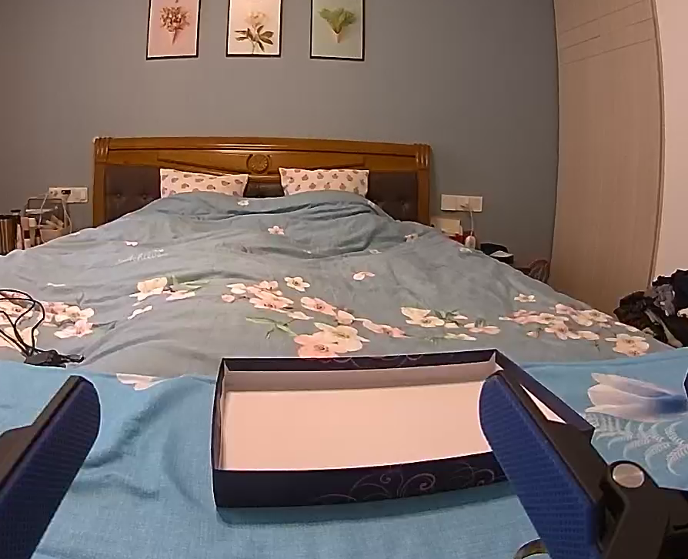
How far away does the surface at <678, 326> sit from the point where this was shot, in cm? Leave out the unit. 141.8
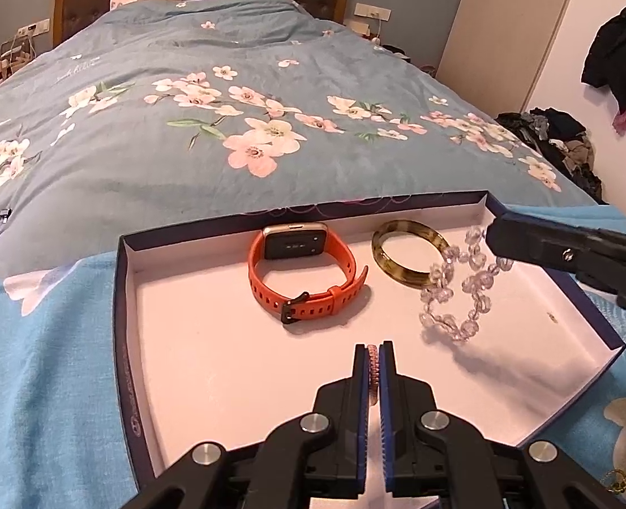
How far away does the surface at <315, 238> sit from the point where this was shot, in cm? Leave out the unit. 22.5
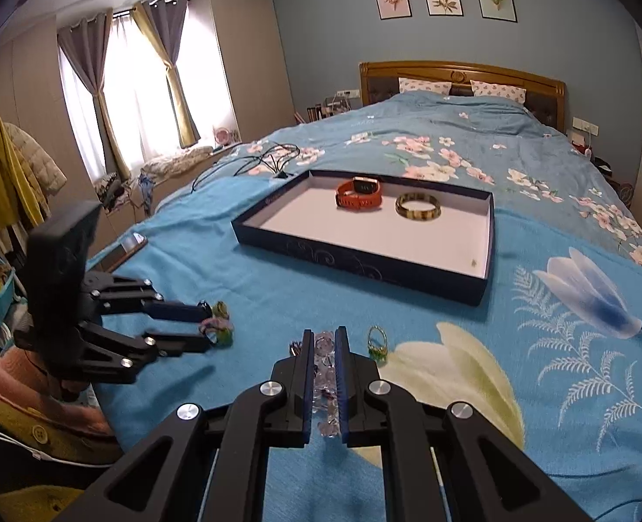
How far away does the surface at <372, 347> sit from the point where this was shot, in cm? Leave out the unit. 19.2
